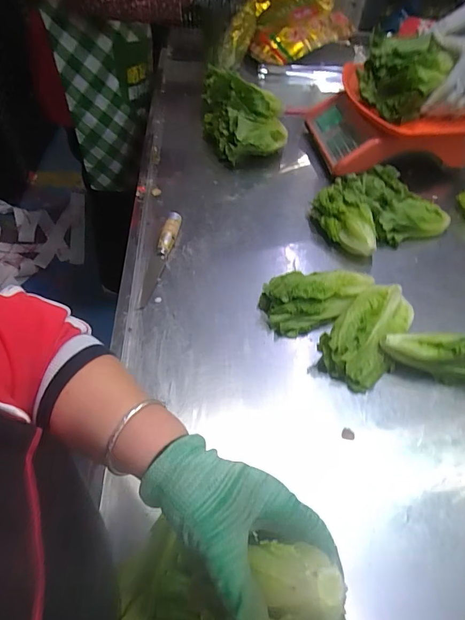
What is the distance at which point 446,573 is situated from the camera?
0.43 metres

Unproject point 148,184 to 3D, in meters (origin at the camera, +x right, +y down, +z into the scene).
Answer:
(-0.169, -0.252, 0.800)

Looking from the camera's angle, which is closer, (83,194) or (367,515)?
(367,515)

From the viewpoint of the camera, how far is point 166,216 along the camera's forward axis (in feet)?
2.40

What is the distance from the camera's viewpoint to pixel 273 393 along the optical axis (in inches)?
21.41

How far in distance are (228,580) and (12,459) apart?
0.14m

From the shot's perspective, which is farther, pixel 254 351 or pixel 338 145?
pixel 338 145

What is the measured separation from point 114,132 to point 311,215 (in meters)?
0.65

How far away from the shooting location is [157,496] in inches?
10.50

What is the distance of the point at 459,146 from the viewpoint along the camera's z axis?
32.77 inches

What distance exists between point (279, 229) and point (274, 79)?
647 mm

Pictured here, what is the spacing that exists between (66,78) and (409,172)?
85.8 centimetres

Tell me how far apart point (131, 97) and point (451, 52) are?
76.1cm

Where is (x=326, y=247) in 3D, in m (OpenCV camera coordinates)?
(0.169, -0.113, 0.715)

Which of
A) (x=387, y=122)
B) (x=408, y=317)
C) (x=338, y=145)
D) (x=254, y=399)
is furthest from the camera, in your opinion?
(x=338, y=145)

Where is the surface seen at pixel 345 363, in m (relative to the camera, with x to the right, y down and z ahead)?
(0.150, 0.071, 0.532)

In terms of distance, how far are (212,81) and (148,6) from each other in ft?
0.63

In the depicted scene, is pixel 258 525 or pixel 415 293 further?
pixel 415 293

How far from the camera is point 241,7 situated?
3.018 ft

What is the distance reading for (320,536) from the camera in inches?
9.75

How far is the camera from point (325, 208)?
0.72 m

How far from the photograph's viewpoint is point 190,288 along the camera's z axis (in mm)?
648

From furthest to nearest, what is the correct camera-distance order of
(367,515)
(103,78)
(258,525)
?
(103,78), (367,515), (258,525)
